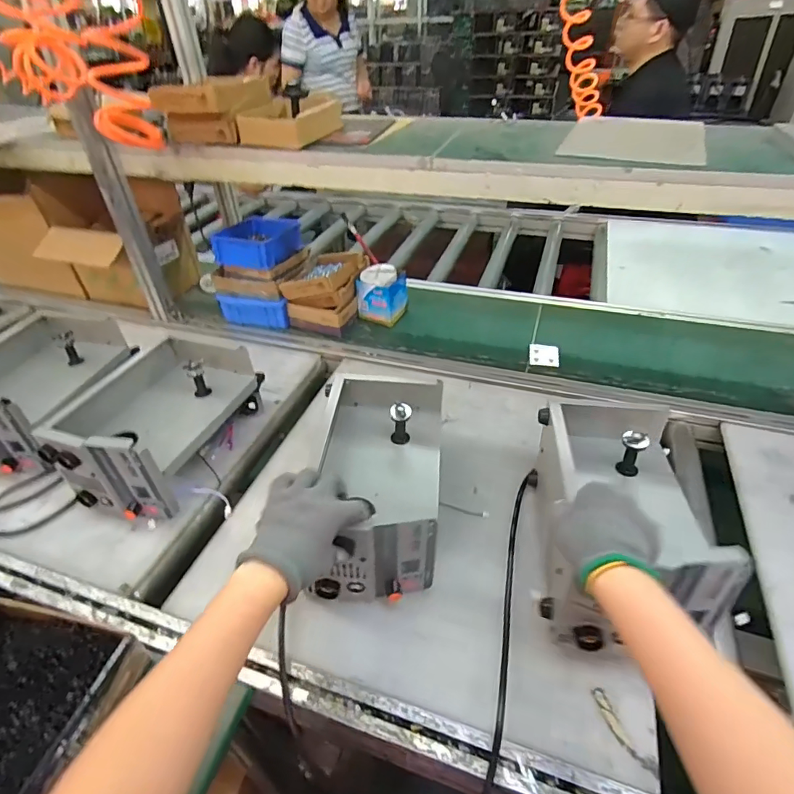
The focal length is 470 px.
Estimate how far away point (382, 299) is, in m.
1.09
